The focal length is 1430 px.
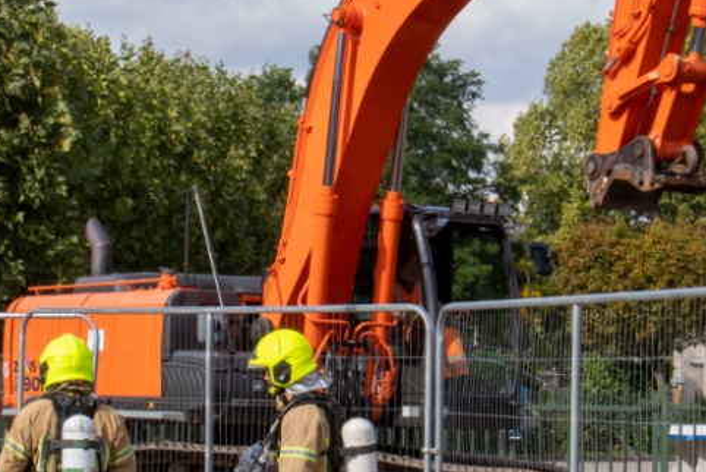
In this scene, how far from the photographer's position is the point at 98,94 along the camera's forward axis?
25.7 m

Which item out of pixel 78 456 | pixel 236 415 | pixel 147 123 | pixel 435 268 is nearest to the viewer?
pixel 78 456

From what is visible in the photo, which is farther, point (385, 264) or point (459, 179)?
point (459, 179)

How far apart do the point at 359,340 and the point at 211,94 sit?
2612 centimetres

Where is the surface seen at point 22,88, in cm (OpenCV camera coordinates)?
(-410, -184, 1761)

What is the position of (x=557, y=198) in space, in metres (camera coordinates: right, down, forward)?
(7.39, -1.33, 53.13)

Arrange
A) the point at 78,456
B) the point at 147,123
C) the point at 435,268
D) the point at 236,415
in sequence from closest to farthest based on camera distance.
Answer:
the point at 78,456 < the point at 236,415 < the point at 435,268 < the point at 147,123

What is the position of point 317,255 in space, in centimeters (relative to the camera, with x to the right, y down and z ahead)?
(-27, 15, 1080)

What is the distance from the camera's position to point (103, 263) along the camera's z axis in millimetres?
15318

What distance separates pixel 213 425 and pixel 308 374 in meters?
2.05

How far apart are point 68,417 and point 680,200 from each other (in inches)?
1667

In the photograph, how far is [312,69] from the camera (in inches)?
449

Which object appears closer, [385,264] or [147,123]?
[385,264]

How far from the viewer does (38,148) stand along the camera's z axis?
58.0 feet

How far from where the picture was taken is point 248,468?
758 centimetres

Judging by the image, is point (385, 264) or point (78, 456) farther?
point (385, 264)

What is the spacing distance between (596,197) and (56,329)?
5.81 meters

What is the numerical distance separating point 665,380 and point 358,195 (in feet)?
13.5

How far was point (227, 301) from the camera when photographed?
13.2m

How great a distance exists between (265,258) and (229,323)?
909 inches

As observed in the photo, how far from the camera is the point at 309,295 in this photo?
10.9 m

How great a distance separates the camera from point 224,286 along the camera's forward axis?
45.3 ft

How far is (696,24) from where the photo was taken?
8.92m
